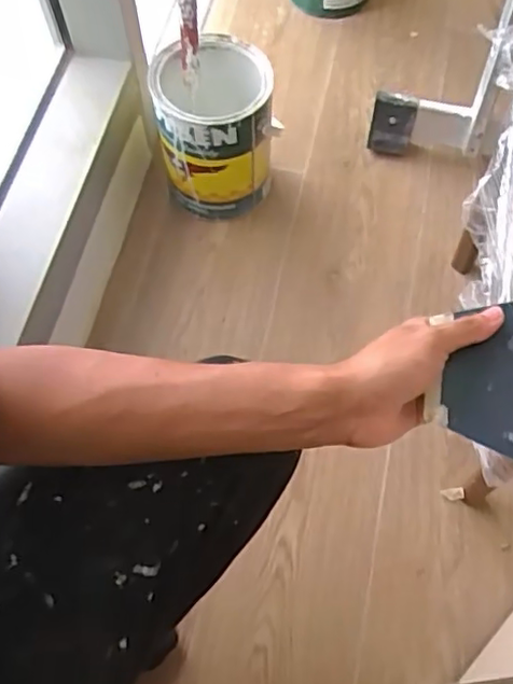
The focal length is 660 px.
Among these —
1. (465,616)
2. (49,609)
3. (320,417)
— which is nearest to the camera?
(320,417)

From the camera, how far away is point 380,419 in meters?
0.435

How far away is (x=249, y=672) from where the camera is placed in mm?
758

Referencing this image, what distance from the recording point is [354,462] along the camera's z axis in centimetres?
85.8

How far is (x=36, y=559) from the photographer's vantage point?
1.584 feet

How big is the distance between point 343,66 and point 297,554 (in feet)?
2.990

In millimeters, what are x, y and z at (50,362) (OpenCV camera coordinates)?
(-135, 15, 452)

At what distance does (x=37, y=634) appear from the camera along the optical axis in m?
0.471

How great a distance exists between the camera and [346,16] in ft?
4.194

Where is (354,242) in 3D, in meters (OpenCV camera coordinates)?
(0.158, -0.153, 1.035)

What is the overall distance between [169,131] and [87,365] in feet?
1.859

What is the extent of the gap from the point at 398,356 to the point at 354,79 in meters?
0.964

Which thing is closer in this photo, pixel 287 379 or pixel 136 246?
pixel 287 379

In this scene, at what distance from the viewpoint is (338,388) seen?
424 mm

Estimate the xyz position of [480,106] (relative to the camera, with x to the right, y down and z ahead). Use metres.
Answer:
(0.355, -0.367, 1.029)

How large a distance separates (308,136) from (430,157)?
21.4 cm

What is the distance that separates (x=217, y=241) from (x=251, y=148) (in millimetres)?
172

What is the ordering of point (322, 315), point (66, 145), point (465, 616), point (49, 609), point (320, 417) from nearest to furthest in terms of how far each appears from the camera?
1. point (320, 417)
2. point (49, 609)
3. point (465, 616)
4. point (66, 145)
5. point (322, 315)

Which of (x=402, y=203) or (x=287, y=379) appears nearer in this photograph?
(x=287, y=379)

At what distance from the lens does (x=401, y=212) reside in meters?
1.058

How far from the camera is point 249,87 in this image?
3.170 ft

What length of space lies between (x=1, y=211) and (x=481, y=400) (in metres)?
0.694

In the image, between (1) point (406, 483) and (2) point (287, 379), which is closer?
(2) point (287, 379)
